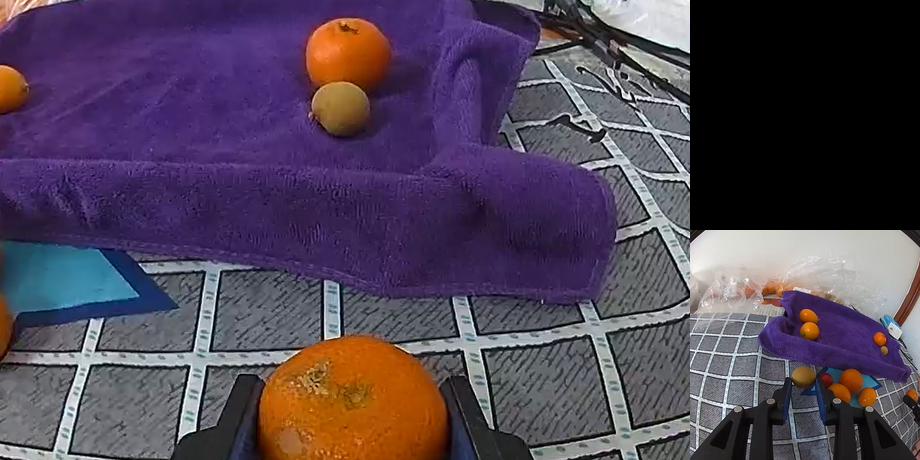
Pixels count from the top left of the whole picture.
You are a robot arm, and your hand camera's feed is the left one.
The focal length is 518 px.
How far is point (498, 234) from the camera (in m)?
0.156
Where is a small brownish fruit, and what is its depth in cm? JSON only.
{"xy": [342, 106], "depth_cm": 21.3}
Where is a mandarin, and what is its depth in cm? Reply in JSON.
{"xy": [349, 51], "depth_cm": 22.6}
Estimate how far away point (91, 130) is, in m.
0.241
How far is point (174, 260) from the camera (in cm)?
18.5
